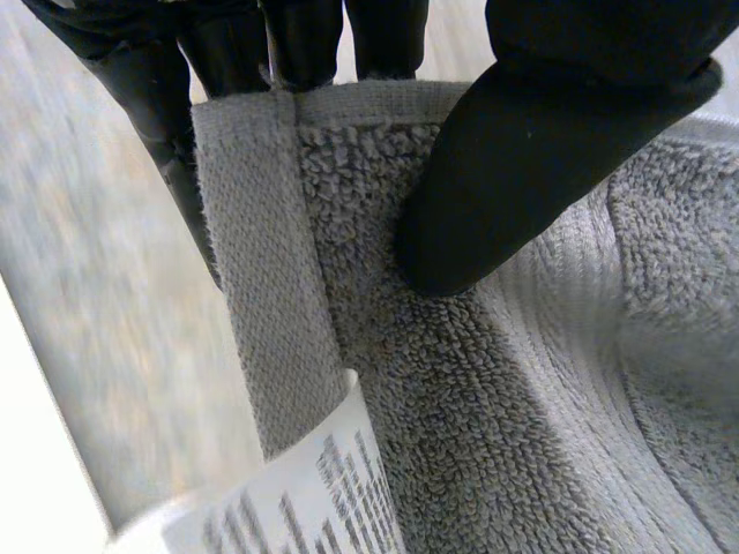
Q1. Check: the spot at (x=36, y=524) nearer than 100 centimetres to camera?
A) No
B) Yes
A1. B)

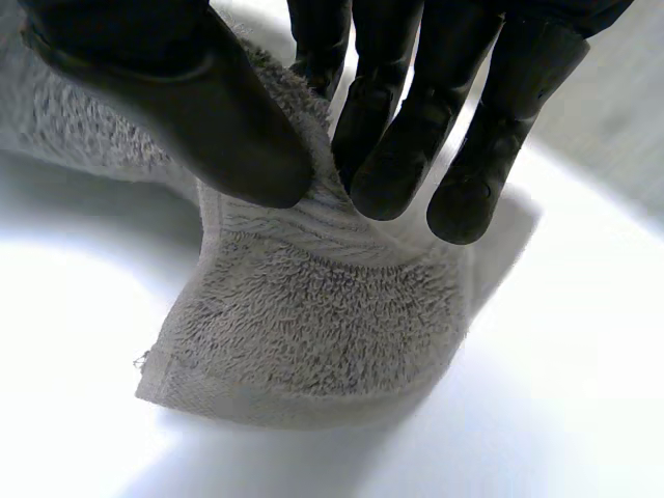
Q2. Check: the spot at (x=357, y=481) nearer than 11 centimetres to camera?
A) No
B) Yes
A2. A)

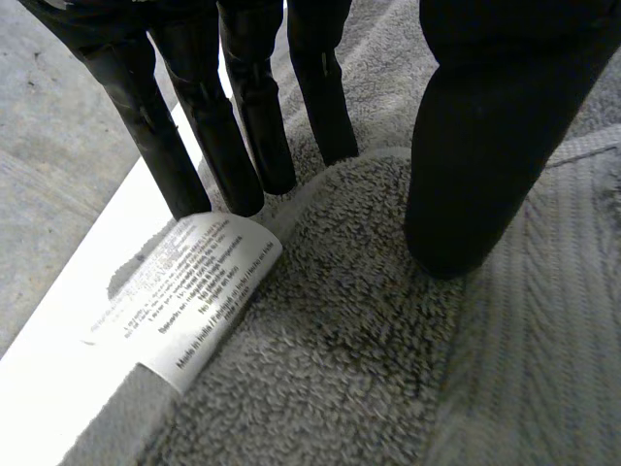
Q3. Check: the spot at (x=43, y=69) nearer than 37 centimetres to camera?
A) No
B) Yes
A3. A)

